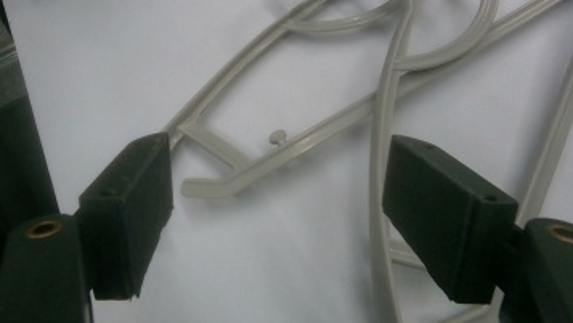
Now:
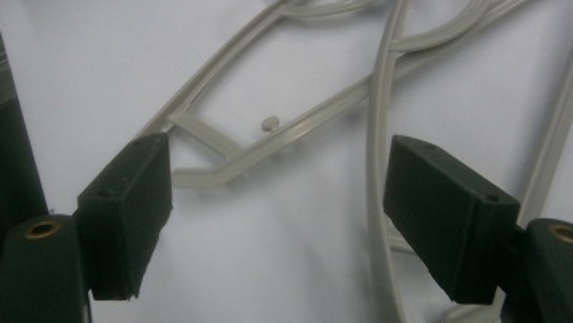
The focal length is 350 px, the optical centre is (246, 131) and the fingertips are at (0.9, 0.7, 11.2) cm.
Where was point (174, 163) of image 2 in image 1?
[182, 171]
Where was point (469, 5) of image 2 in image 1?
[471, 26]
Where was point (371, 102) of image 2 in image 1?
[375, 118]
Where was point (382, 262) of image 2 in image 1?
[383, 271]
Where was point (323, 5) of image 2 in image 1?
[330, 21]
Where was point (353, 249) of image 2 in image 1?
[355, 260]
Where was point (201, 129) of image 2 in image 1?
[210, 140]
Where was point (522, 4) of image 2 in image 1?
[522, 25]
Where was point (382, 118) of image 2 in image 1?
[385, 133]
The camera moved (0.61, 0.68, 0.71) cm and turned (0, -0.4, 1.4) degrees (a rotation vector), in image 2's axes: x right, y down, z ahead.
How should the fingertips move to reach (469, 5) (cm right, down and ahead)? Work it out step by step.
Same point in image 1: (471, 26)
Lens distortion: small
Without the rotation = (471, 26) rotated by (0, 0.4, -1.4) degrees = (472, 20)
Parallax in y = 20 − 5 = 15 px
Pixels from centre = 20 − 131 = -111 px
Depth = (focal length × move down − pixels from centre × move ahead) / parallax = (350 × 0.68 − (-111) × 0.71) / 15 = (238 − (-78.81)) / 15 = 316.81 / 15 = 21.1 cm
Right of the camera ≈ 13.6 cm
Down from the camera ≈ -7.7 cm
From the fingertips = (right, down, depth) − fingertips = (13.6, -7.7, 21.1) − (0.9, 0.7, 11.2) = (12.7, -8.4, 9.9) cm
Between the fingers? no
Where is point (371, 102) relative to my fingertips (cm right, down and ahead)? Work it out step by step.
Same point in image 1: (375, 118)
Lens distortion: small
Without the rotation = (375, 118) rotated by (0, 0.4, -1.4) degrees = (377, 115)
Parallax in y = 115 − 102 = 13 px
Pixels from centre = 115 − 131 = -16 px
Depth = (focal length × move down − pixels from centre × move ahead) / parallax = (350 × 0.68 − (-16) × 0.71) / 13 = (238 − (-11.36)) / 13 = 249.36 / 13 = 19.2 cm
Right of the camera = (x − centre x) × depth / focal length = (371 − 246) × 19.2 / 350 = 6.9 cm
Down from the camera = (y − centre y) × depth / focal length = (102 − 131) × 19.2 / 350 = -1.6 cm
From the fingertips = (right, down, depth) − fingertips = (6.9, -1.6, 19.2) − (0.9, 0.7, 11.2) = (6.0, -2.3, 8.0) cm
Between the fingers? no
